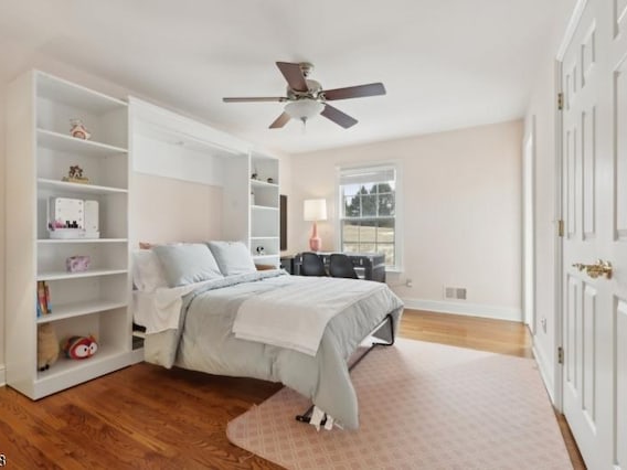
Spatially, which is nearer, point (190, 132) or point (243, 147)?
point (190, 132)

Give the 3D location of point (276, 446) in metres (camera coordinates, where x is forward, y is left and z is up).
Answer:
(1.79, 0.20, -1.12)

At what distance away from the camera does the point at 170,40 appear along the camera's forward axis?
247 cm

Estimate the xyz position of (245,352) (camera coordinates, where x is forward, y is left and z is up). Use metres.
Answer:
(2.22, 0.45, -0.78)

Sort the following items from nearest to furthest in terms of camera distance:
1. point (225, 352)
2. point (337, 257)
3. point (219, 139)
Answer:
1. point (225, 352)
2. point (219, 139)
3. point (337, 257)

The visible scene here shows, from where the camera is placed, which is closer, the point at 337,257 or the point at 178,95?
the point at 178,95

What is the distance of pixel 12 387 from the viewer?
7.76 feet

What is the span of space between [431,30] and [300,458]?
2.83 m

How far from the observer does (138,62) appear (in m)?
2.78

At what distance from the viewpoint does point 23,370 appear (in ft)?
7.45

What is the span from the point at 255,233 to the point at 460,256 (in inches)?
114

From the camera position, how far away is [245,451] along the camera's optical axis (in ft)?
5.71

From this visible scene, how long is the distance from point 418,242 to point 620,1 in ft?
12.9

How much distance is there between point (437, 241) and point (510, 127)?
1708mm

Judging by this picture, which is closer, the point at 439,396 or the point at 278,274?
the point at 439,396

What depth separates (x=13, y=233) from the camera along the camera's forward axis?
2371 mm

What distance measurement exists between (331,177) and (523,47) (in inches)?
130

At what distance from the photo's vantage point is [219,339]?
7.64 feet

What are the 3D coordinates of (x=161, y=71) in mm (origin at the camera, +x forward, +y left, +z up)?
(2928, 1341, 1444)

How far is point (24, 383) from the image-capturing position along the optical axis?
2259mm

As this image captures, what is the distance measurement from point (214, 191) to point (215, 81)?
4.95 ft

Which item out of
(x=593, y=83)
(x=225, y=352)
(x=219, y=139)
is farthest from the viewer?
(x=219, y=139)

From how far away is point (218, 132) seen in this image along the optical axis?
3836 millimetres
